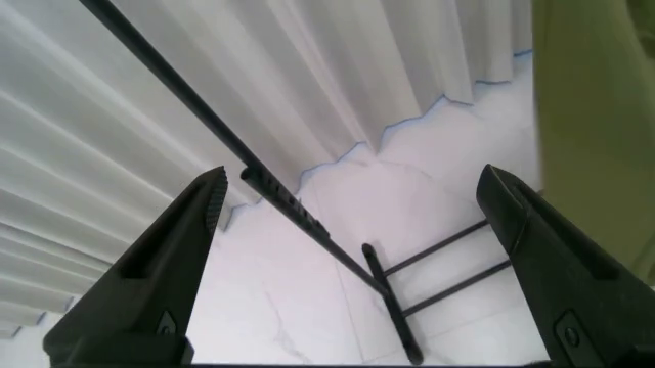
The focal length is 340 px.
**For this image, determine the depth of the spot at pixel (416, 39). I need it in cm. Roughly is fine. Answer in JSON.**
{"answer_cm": 113}

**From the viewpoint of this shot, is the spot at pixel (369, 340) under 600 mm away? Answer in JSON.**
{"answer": false}

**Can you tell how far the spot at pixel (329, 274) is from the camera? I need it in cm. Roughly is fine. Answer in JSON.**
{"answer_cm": 118}

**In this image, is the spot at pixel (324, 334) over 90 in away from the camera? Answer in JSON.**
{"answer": false}

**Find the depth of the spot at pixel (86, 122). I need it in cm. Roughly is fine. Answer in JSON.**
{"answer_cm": 105}

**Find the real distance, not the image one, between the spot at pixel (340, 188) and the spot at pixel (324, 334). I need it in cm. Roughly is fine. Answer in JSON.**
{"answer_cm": 56}

